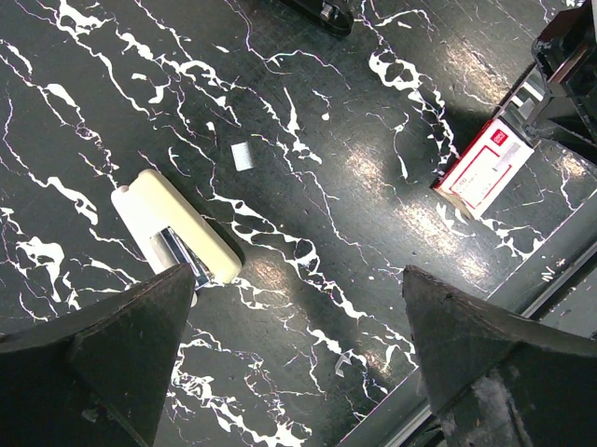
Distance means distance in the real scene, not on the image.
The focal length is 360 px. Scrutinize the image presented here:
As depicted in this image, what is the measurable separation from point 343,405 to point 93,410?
0.866 feet

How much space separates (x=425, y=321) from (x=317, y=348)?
19.4 cm

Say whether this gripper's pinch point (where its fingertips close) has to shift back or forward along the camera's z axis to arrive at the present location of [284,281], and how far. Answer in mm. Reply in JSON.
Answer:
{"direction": "forward", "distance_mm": 147}

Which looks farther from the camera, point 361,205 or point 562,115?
point 361,205

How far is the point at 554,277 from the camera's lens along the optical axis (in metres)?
0.308

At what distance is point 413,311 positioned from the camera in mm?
134

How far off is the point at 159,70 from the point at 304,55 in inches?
4.47

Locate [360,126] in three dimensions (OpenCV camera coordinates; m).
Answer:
(0.047, -0.079, 0.284)

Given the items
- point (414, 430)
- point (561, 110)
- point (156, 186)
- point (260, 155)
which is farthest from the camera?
point (414, 430)

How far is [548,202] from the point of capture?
0.940ft

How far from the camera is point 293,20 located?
27.7 cm

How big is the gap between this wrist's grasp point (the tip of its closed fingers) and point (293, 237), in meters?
0.144

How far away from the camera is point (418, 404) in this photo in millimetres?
313

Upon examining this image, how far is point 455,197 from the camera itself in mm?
278

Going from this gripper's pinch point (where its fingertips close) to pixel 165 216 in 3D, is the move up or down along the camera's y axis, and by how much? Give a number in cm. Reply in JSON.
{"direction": "up", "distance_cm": 2.7}

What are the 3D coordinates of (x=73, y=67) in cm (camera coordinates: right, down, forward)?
(-17.8, -12.6, 28.3)

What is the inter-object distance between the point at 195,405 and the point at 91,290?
0.131 metres

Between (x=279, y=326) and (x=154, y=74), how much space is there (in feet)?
0.735

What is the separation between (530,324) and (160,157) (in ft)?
0.894

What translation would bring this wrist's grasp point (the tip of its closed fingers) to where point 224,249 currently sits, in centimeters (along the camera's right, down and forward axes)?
(-5.5, -0.3, 12.4)

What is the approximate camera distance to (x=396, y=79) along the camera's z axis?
280 millimetres

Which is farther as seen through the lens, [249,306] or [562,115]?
[249,306]

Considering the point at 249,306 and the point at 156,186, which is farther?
the point at 249,306

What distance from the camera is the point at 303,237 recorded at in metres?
0.293

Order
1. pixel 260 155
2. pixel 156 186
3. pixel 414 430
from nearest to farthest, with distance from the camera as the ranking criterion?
pixel 156 186
pixel 260 155
pixel 414 430

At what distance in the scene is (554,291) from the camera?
30.2 cm

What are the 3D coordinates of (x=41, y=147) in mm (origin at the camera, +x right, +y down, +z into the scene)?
(-208, -64, 289)
